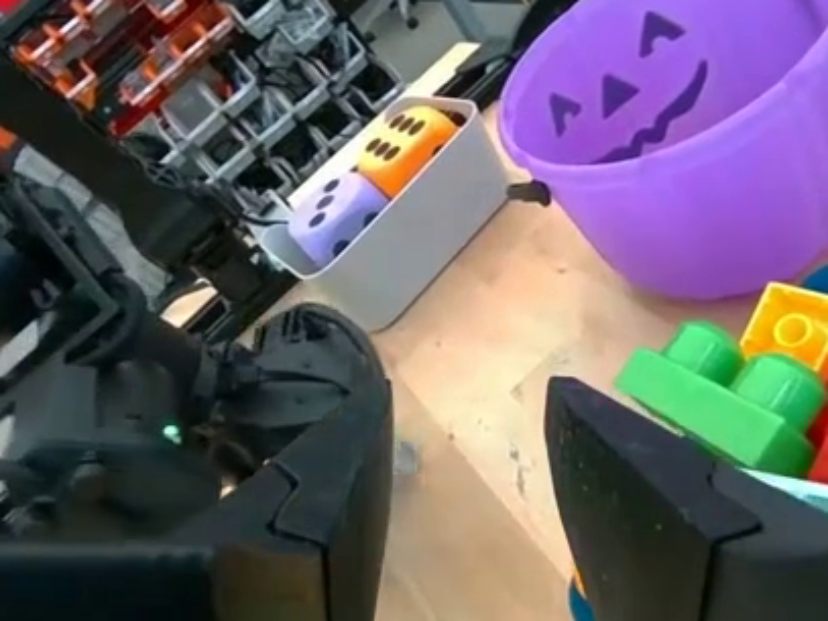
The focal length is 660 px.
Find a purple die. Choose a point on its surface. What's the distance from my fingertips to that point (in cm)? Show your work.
Where the fingertips would meet: at (467, 405), depth ≈ 10.9 cm
Purple die: at (334, 214), depth ≈ 53.1 cm
Ahead = object depth - fingertip depth = 53.1 - 10.9 = 42.2 cm
Right of the fingertips ≈ -6.6 cm
Down from the fingertips ≈ -8.1 cm
Straight-line distance = √(ahead² + right² + down²) = √(42.2² + (-6.6)² + (-8.1)²) = 43.5 cm
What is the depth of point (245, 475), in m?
0.326
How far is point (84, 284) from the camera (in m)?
0.253
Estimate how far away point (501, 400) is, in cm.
41.6
